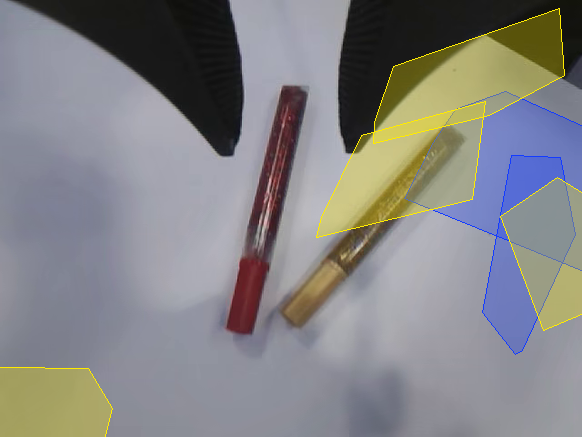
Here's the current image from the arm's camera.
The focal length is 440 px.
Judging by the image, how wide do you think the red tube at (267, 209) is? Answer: 0.5 inches
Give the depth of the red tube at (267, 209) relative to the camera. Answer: 8.0 inches
